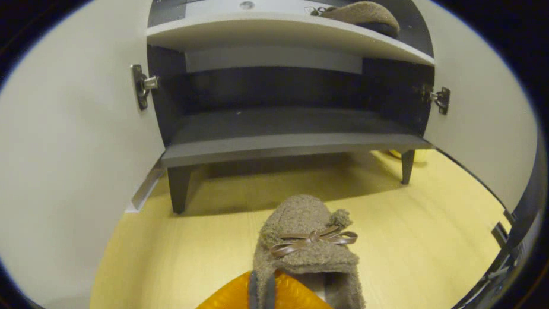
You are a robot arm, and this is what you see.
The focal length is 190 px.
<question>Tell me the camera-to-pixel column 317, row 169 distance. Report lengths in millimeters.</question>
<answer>424 mm.</answer>
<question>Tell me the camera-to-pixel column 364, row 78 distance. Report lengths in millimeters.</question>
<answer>499 mm.</answer>
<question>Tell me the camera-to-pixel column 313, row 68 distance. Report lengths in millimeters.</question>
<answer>477 mm.</answer>
